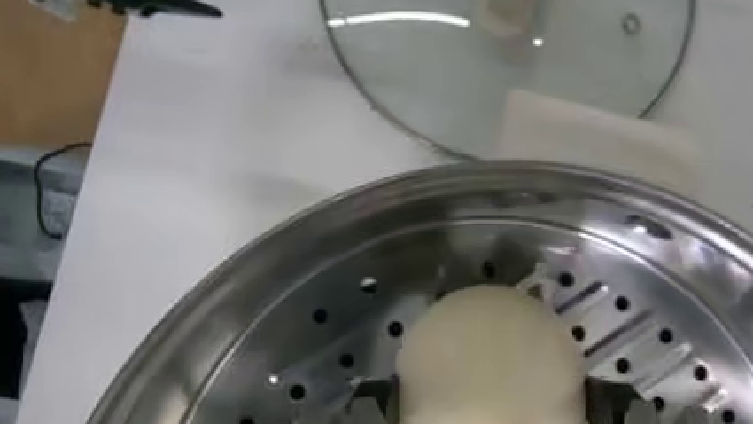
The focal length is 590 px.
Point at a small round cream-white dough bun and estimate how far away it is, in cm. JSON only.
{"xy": [488, 359], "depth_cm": 22.9}
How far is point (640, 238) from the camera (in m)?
0.24
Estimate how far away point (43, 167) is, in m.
0.96
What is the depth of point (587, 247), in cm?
25.1
